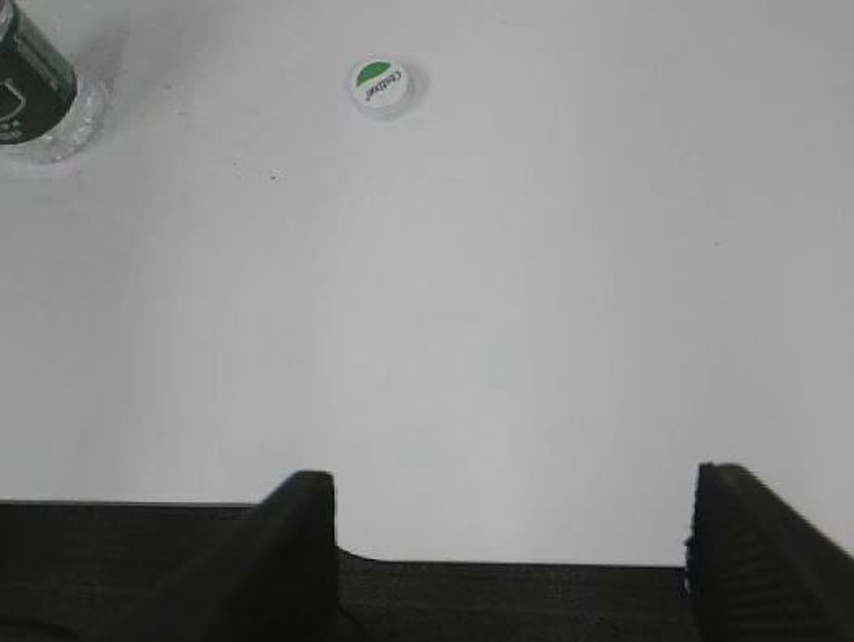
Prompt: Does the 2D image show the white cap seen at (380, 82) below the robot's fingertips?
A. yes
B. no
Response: B

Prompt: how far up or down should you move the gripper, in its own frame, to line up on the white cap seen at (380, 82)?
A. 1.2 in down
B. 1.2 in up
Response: B

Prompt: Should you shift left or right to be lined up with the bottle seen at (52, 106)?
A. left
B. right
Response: A

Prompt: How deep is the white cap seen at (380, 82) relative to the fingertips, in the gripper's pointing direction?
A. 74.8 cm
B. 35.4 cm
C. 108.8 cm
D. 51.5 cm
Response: B

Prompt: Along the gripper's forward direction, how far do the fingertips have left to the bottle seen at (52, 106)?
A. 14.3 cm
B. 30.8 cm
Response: B

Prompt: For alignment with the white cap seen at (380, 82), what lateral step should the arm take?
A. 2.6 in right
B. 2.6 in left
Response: B

